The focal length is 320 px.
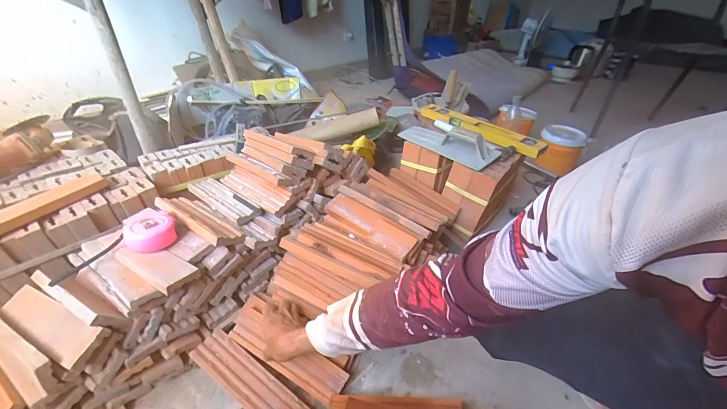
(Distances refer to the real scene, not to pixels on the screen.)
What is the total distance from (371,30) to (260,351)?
1999 millimetres

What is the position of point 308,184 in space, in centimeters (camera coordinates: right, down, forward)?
(-13.0, -4.8, 75.7)

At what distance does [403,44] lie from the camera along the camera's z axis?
6.593 ft

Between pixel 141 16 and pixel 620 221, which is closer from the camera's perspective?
pixel 620 221

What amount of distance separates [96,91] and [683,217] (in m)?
1.891

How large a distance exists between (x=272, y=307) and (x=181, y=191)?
42.7cm

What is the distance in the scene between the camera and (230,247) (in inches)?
24.89

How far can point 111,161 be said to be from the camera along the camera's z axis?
31.72 inches

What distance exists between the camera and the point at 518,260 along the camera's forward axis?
0.292m

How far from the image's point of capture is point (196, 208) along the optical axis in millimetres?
703

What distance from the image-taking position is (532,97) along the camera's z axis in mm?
2116

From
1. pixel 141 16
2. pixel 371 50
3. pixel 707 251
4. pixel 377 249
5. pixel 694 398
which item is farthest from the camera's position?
pixel 371 50

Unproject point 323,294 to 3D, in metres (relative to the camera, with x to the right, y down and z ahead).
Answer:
(-0.079, 0.176, 0.625)

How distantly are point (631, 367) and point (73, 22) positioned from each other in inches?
76.56

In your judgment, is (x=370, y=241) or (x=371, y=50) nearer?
(x=370, y=241)

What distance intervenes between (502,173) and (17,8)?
1749 millimetres

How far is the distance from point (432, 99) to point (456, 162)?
28.77 inches

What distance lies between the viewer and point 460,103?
145.2 centimetres

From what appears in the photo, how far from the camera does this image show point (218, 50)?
133.0 centimetres

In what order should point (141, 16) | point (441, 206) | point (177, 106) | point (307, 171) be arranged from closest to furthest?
point (307, 171) < point (441, 206) < point (177, 106) < point (141, 16)

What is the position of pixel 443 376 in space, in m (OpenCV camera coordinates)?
(0.159, 0.341, 0.632)

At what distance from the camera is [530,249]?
0.279 m

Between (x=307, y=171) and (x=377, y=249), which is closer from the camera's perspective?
(x=377, y=249)
